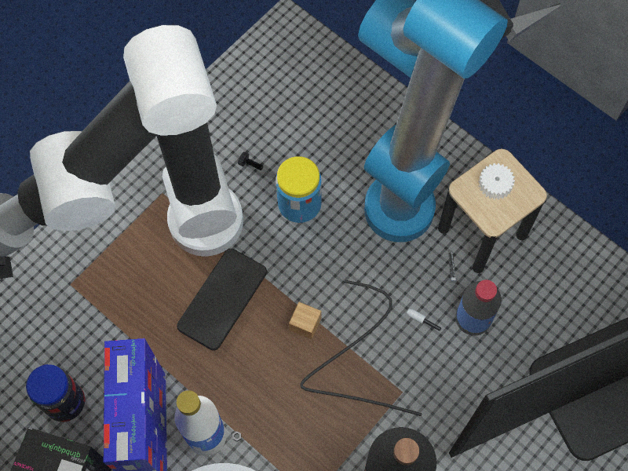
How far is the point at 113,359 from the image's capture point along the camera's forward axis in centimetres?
138.2

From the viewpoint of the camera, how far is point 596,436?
1.53 metres

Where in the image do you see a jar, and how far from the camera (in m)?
(55, 392), 1.450 m

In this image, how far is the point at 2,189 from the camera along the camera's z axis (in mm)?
2716

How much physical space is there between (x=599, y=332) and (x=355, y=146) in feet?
1.64

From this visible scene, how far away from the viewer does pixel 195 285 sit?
1.63 metres

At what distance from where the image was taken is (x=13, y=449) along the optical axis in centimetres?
153.8

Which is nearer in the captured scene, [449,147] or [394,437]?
[394,437]

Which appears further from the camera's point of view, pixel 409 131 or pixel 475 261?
pixel 475 261

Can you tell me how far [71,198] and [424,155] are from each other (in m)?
0.49

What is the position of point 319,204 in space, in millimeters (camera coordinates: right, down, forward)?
(10, -50, 1654)

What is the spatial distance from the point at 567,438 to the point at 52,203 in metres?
0.82

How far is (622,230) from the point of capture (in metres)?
2.66

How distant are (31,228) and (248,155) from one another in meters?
0.41

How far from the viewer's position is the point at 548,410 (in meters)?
1.44

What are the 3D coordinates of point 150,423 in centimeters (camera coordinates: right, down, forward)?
(-22.4, 25.7, 139.1)

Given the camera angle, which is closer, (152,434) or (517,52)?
(152,434)

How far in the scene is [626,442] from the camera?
152.5cm
